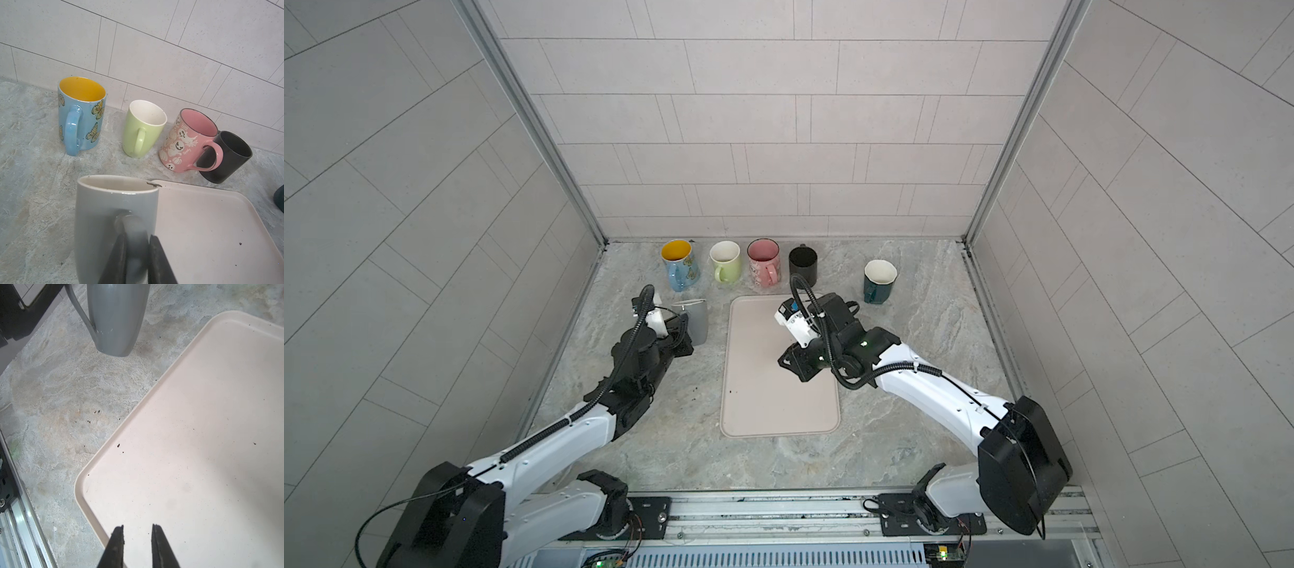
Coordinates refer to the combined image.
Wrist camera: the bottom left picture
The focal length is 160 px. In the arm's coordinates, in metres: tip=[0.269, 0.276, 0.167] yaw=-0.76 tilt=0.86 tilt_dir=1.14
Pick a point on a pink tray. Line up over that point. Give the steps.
Pink tray: pixel (241, 435)
Spot straight below the gripper: (173, 516)
Offset right in the picture ~ 0.098 m
Offset up in the picture ~ 0.096 m
Picture right, in the arm's axes = (cos(yaw), sin(yaw)) = (cos(-0.76), sin(-0.76)) = (0.725, -0.689)
Picture up, in the arm's axes = (-sin(yaw), cos(yaw)) = (0.689, 0.725)
Move = offset right * picture right + offset up * picture up = 0.098 * (0.725, -0.689) + 0.096 * (0.689, 0.725) = (0.137, 0.002) m
Target = tip + move = (0.269, 0.276) + (0.137, 0.002) = (0.406, 0.278) m
Length of the move = sqrt(0.137**2 + 0.002**2) = 0.137 m
Lined up already (within 0.02 m)? 0.137 >= 0.02, so no
